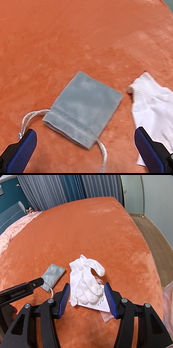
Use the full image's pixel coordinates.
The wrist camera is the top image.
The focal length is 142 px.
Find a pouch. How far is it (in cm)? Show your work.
Location: (84, 115)
Opposite edges: (59, 94), (107, 124)
Apparent span = sqrt((107 - 59)^2 + (124 - 94)^2) = 57 px
Real span ≈ 7.1 cm
Distance = focal length * real span / apparent span = 142 * 7.1 / 57 = 17.7 cm
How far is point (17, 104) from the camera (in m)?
0.169
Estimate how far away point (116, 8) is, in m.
0.348
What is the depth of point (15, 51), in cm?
20.6
